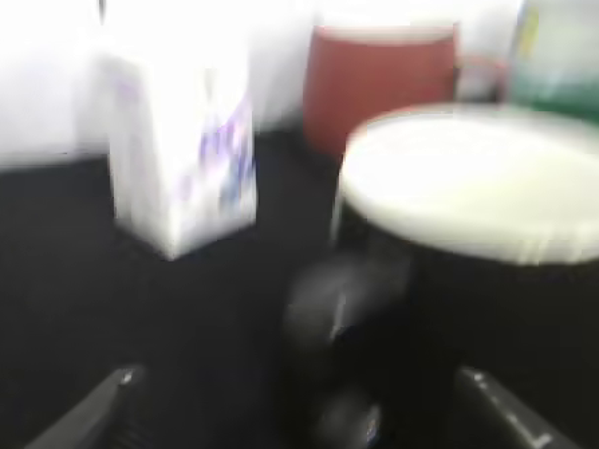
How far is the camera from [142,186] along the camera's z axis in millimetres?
302

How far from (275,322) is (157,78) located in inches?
4.42

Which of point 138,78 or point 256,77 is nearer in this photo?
point 138,78

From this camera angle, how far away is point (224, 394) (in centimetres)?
21.7

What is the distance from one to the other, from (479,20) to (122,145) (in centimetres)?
31.7

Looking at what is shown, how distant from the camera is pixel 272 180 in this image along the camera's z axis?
37.5 cm

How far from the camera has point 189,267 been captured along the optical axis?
0.291 metres

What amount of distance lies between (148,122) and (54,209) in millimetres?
89

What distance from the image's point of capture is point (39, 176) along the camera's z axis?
37.3 centimetres

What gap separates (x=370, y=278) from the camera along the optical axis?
170 mm

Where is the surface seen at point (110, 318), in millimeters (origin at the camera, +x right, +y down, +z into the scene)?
(-74, 37, 254)

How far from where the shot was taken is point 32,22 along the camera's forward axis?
367 mm

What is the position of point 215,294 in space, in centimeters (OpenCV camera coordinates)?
(-3.5, 2.9, 27.1)

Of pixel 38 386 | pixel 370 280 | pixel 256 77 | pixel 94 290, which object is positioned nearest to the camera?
pixel 370 280

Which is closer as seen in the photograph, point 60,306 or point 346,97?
point 60,306

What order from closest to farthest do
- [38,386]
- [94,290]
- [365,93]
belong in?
[38,386], [94,290], [365,93]

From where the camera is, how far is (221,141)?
11.93 inches

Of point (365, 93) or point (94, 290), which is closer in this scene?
point (94, 290)

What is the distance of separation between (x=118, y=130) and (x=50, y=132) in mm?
114

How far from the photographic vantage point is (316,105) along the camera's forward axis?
377 millimetres

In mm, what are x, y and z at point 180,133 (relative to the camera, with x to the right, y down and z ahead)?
(-52, -40, 288)

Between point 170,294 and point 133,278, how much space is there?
0.072 feet

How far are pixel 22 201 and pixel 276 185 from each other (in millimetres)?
135
